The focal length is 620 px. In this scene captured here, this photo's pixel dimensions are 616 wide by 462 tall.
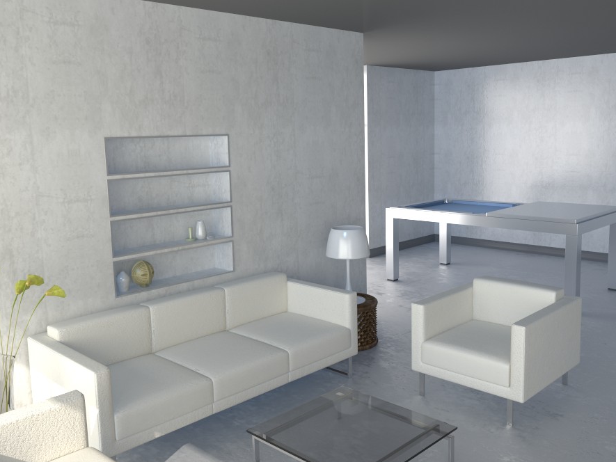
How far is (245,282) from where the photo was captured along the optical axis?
14.0ft

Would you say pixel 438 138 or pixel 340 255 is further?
pixel 438 138

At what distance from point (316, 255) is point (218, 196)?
103 cm

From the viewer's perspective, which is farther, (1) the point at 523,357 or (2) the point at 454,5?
(2) the point at 454,5

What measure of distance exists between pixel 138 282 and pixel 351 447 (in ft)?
6.03

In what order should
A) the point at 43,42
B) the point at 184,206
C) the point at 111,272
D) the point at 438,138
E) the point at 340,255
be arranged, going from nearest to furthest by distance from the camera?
the point at 43,42
the point at 111,272
the point at 184,206
the point at 340,255
the point at 438,138

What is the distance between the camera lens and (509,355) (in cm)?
354

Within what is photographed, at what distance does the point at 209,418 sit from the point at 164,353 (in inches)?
18.5

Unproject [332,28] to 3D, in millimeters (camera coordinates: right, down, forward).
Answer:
(197, -1639, 4947)

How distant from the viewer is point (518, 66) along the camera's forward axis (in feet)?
26.2

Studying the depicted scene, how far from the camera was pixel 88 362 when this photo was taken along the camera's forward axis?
3.01 m

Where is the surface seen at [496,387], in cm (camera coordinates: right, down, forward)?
(107, 89, 352)

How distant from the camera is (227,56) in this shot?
4254 millimetres

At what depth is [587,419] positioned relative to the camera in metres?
3.56

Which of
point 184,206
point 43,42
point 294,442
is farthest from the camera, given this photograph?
point 184,206

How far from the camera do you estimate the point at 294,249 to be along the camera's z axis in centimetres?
489

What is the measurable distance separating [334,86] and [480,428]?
2.87 m

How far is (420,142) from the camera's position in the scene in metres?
8.78

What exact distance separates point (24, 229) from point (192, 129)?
126 cm

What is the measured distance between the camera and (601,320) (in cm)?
533

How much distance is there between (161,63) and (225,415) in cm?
222

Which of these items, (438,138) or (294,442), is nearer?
(294,442)

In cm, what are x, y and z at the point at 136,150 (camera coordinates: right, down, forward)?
(-113, -53, 407)
